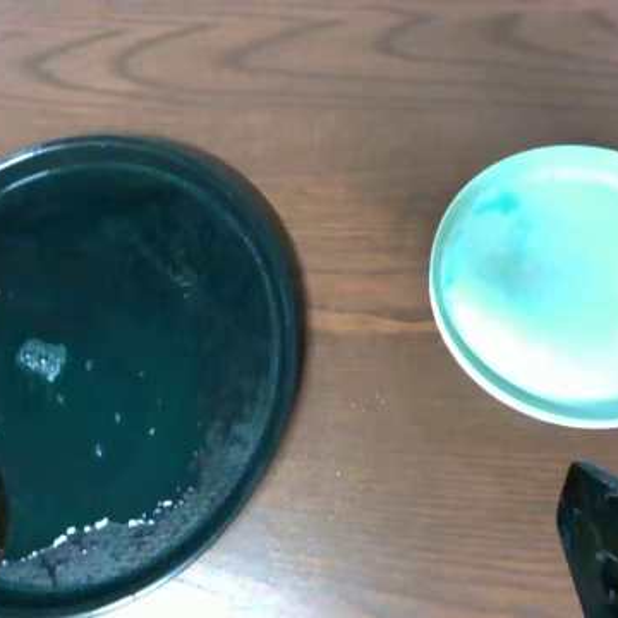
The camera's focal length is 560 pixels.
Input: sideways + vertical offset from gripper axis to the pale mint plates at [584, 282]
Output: right by 20.6 cm and down by 6.8 cm
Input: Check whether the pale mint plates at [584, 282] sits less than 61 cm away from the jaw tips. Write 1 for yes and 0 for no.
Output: 1
